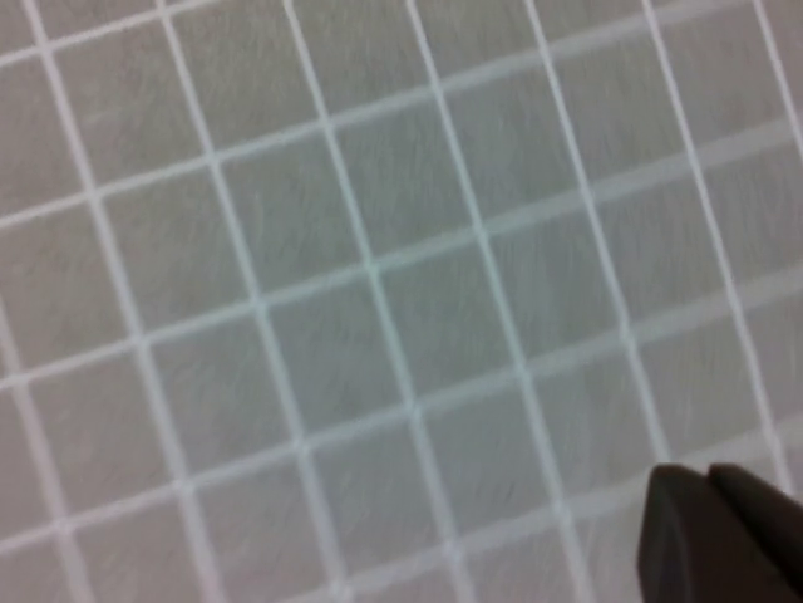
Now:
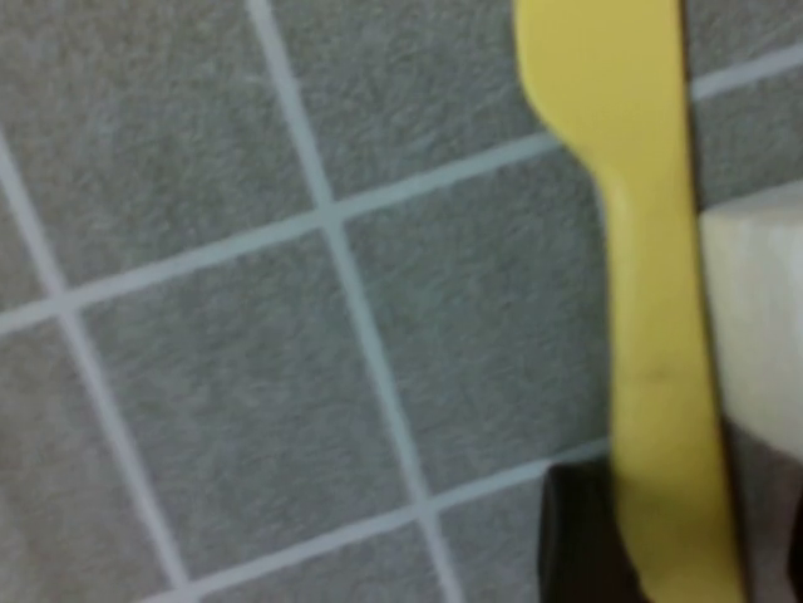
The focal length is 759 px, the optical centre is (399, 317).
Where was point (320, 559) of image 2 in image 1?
out of view
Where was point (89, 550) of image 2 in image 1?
out of view
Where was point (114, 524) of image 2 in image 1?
out of view
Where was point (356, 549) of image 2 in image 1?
out of view
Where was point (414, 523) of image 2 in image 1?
out of view
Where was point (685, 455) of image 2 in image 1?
out of view
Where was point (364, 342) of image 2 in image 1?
out of view
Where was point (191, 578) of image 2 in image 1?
out of view
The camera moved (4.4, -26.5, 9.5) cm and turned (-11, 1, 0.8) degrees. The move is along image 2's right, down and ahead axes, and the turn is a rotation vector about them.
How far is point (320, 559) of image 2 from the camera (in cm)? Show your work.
In image 1: out of view, so can't triangulate
Depth: about 13.7 cm
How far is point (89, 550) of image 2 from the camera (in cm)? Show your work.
In image 1: out of view, so can't triangulate
Depth: about 13.1 cm
